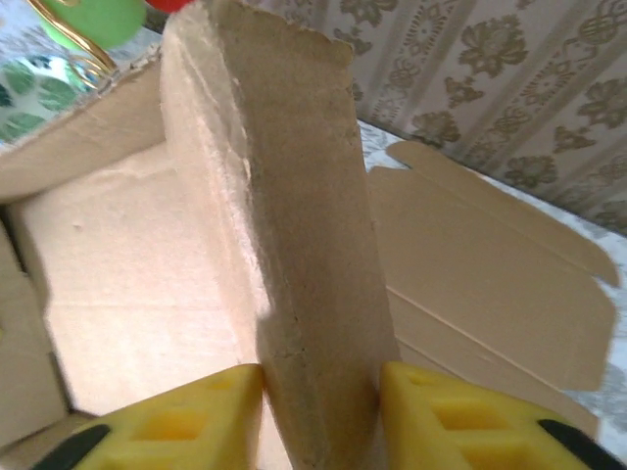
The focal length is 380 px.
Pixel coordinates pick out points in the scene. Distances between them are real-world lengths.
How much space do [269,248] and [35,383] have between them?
0.925 feet

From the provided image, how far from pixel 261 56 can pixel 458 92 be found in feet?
1.424

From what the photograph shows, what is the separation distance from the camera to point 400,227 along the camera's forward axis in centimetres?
47.5

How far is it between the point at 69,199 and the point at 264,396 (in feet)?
0.599

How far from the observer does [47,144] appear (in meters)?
0.135

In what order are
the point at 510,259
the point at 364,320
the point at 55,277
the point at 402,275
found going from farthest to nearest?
the point at 510,259 → the point at 402,275 → the point at 55,277 → the point at 364,320

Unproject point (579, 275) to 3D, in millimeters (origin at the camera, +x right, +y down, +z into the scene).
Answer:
(340, 53, 488)

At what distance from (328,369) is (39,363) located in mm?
273

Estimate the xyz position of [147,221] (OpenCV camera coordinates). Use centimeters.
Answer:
(-7.8, -0.6, 17.6)

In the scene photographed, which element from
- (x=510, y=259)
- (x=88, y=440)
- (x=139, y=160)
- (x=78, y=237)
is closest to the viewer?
(x=88, y=440)

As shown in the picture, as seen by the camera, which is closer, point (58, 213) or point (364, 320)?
point (364, 320)

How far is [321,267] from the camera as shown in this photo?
0.083 m

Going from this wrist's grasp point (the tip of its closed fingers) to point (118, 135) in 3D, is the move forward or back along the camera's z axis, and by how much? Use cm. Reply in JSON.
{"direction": "forward", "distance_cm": 4.1}

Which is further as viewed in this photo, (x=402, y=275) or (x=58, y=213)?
(x=402, y=275)

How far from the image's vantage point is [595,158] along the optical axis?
17.93 inches

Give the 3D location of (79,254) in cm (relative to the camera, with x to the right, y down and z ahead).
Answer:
(-13.7, 1.1, 21.9)

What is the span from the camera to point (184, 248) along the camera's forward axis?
16.6 cm

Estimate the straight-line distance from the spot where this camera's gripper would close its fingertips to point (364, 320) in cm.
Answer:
1.8

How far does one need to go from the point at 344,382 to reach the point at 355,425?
0.037 feet

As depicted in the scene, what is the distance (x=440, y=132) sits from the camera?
51.4 centimetres

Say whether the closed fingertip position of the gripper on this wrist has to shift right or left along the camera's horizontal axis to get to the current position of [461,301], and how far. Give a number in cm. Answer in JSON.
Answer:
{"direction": "right", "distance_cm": 17.1}

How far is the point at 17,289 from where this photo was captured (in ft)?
0.841

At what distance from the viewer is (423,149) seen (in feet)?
1.718

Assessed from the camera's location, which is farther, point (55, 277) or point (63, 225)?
point (55, 277)

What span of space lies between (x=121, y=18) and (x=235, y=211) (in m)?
0.323

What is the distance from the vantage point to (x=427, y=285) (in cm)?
45.2

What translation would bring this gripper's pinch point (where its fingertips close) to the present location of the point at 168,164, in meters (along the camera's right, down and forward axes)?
(-0.062, -0.065, 0.064)
